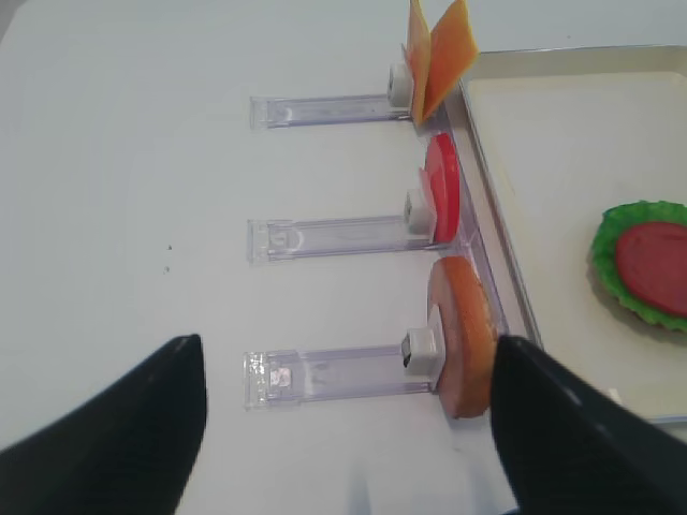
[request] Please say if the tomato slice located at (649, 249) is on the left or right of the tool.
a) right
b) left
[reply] a)
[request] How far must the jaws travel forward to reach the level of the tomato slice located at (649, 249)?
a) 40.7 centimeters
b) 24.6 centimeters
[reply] b)
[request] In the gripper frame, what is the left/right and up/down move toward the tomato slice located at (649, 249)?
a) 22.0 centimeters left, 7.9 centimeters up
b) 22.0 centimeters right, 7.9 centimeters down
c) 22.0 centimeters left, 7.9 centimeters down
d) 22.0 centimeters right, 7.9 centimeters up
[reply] b)
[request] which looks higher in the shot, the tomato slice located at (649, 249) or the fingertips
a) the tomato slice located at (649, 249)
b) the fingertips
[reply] a)
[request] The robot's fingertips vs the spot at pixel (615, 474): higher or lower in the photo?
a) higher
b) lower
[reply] a)
